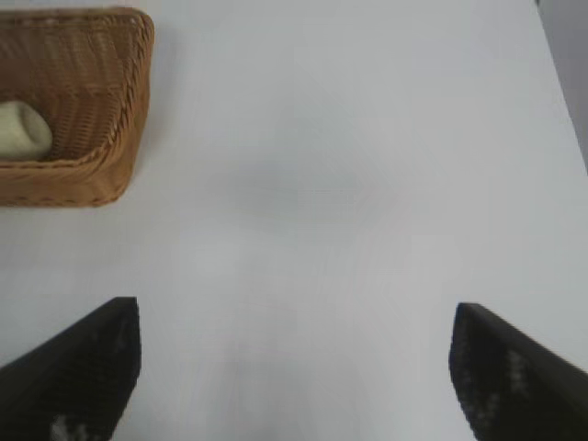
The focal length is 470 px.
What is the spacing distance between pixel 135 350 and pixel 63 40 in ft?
1.415

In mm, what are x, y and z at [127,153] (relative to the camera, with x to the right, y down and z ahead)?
(-144, -48, 403)

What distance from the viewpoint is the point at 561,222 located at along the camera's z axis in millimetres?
382

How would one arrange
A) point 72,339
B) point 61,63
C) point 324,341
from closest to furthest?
point 72,339, point 324,341, point 61,63

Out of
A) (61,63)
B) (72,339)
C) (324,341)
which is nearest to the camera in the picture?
(72,339)

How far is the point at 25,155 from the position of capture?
1.406 feet

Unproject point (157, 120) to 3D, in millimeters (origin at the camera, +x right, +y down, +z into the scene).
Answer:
(-146, -93, 495)

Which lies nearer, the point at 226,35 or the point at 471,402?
the point at 471,402

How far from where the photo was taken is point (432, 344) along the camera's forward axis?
33.6cm

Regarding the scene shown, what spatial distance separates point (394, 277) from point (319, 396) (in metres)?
0.106

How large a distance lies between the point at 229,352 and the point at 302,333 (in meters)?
0.055

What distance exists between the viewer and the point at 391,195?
413 millimetres

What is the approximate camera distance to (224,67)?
0.539 metres

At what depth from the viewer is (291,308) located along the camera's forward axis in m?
0.359

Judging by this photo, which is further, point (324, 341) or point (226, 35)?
point (226, 35)

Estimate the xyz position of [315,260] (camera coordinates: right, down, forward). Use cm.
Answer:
(1.5, 4.1, 38.1)

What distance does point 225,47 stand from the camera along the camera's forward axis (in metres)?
0.560

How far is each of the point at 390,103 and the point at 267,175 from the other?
150 mm

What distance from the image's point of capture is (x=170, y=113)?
0.501 meters

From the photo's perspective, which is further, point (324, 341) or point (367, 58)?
point (367, 58)

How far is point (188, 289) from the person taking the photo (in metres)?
0.375

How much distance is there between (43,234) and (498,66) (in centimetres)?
47.5

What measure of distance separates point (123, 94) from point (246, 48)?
0.673 ft
